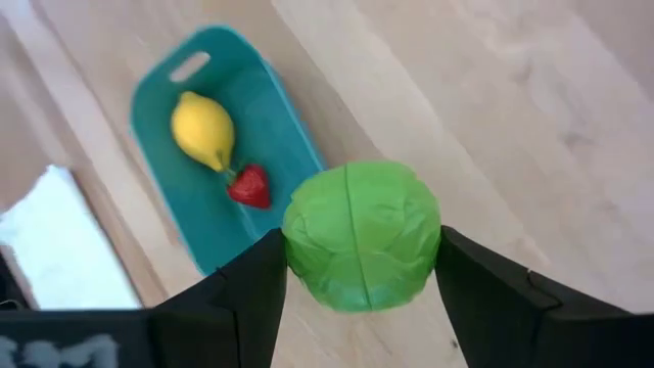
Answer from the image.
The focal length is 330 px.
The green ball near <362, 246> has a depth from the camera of 8.5 centimetres.
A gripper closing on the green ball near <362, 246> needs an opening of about 4.3 centimetres.
